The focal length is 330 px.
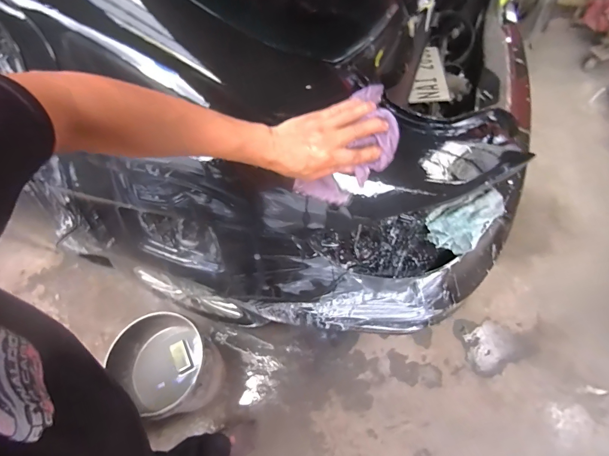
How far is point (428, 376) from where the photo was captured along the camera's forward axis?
1252 mm

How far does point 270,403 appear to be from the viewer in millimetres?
1255

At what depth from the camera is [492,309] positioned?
4.720ft

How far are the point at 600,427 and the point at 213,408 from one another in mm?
1397

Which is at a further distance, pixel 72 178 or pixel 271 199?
pixel 72 178

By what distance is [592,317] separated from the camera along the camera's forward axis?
1.35 meters

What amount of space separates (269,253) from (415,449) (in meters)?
0.99

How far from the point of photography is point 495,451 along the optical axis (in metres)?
1.21

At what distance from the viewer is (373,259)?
64.3 centimetres

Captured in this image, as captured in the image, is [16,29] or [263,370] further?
[263,370]

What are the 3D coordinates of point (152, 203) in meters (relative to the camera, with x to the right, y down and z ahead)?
(-0.292, -0.047, 0.634)

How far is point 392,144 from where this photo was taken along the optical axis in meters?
0.48

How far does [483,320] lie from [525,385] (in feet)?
0.89

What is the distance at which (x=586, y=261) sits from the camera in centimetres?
148.3

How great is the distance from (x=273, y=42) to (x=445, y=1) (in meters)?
1.33

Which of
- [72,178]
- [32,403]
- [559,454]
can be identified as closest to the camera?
[32,403]

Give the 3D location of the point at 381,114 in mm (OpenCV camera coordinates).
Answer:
(109, -161, 468)

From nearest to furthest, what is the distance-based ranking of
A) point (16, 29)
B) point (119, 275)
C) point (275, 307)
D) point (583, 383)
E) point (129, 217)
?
point (16, 29), point (129, 217), point (275, 307), point (583, 383), point (119, 275)

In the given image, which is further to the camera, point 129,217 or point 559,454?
point 559,454

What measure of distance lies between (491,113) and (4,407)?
2.271ft

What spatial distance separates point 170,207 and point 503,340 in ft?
4.54

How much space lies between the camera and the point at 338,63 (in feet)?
1.75

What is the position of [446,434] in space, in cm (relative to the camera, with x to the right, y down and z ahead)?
(49.8, 73.0, 116.6)
